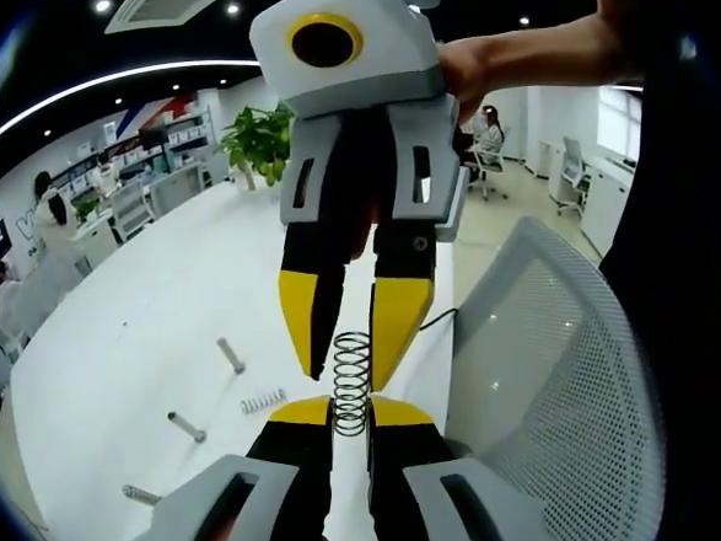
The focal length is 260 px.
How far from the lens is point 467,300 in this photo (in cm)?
33.5

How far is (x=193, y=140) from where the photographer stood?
15.696 ft

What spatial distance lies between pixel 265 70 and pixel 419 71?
0.066 metres

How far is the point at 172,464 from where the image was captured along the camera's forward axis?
170 millimetres

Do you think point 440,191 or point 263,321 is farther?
point 263,321

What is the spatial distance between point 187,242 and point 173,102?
21.192ft

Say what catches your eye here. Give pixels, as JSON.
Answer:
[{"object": "held spring", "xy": [351, 394]}]

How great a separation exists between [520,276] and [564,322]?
82 millimetres

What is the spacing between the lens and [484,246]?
199.8 centimetres

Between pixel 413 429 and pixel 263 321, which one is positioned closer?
pixel 413 429

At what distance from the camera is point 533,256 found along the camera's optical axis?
0.227 meters

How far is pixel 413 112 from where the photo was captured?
10.0cm

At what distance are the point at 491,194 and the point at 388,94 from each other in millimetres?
3466

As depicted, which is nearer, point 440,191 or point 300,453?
point 300,453

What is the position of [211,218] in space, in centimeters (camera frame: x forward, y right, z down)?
(77.3, -50.6, -18.2)

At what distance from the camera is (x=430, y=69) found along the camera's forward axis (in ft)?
0.265

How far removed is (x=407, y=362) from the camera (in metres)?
0.286

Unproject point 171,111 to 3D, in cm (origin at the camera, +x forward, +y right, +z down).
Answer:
(401.1, -438.8, -379.2)
